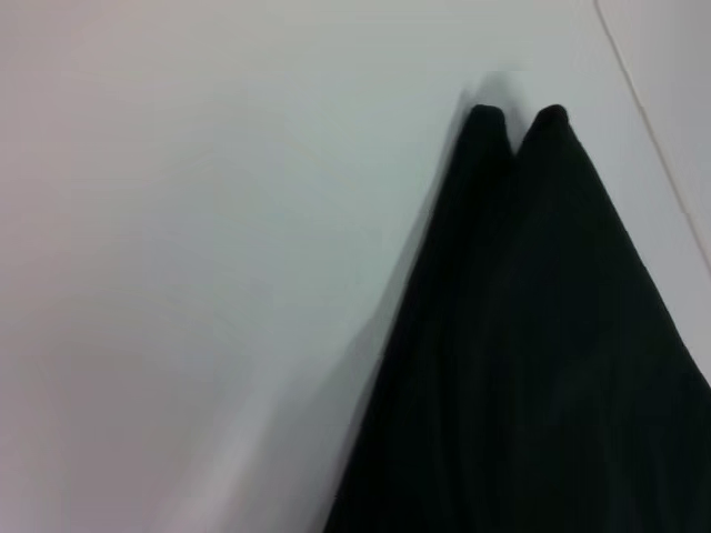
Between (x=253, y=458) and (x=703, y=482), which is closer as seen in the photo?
(x=253, y=458)

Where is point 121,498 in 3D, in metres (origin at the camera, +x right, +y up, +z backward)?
(-0.048, -0.048, -0.144)

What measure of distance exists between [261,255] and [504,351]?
0.107 m

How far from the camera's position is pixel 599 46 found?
34.2cm

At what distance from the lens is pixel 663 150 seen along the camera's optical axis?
40.1 centimetres

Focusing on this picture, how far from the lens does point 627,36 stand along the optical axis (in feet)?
1.199

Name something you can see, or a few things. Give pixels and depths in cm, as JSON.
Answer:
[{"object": "black shirt", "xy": [534, 354], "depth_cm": 25.5}]

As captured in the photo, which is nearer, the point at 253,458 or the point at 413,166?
the point at 253,458

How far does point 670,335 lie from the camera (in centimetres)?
35.3

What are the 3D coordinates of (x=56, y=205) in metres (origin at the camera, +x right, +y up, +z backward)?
(-0.058, 0.013, -0.136)

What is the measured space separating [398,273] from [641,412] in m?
0.183

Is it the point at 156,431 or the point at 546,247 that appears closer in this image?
the point at 156,431

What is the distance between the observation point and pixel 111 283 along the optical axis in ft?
0.473

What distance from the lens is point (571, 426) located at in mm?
271

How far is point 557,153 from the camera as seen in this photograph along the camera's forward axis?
0.263 meters

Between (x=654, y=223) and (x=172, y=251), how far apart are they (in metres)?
0.318

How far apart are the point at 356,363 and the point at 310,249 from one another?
0.038 meters

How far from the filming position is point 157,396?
5.93 inches
